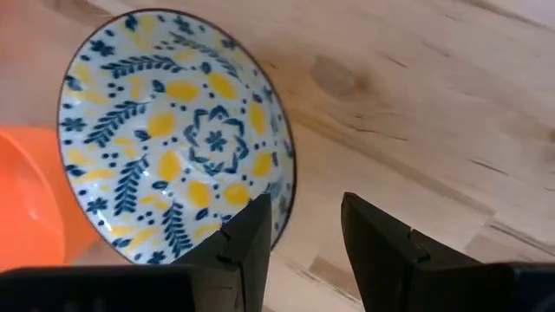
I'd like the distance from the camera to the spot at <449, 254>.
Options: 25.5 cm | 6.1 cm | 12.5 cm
6.1 cm
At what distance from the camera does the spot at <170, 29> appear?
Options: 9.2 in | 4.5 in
4.5 in
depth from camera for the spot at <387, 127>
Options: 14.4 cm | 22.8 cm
14.4 cm
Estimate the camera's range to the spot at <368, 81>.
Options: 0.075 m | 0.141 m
0.141 m
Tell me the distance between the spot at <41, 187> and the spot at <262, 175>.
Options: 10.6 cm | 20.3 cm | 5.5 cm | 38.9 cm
20.3 cm
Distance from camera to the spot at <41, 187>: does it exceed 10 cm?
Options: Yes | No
Yes
